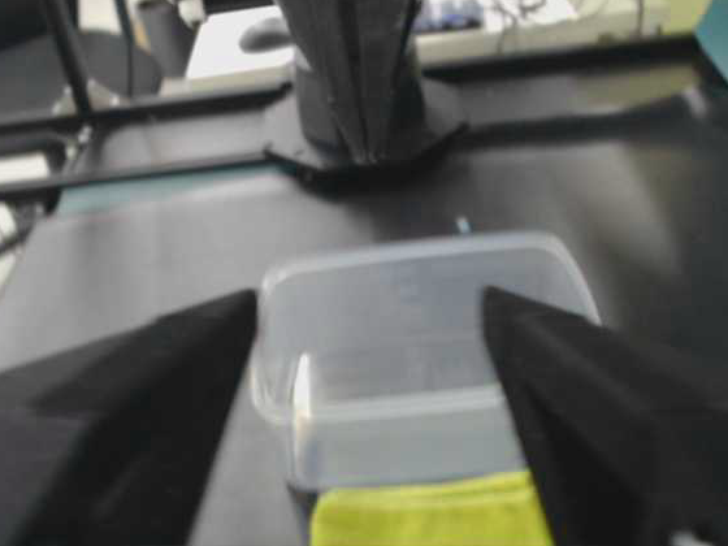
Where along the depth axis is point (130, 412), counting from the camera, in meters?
It's roughly 0.097 meters from the lens.
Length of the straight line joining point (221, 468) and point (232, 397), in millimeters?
Best guess: 382 millimeters.
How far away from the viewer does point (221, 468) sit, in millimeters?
509 millimeters.
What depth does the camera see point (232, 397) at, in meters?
Somewhere near 0.145 meters.
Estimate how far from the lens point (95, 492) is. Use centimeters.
8.9 centimeters from the camera.
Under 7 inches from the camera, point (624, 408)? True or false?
True.
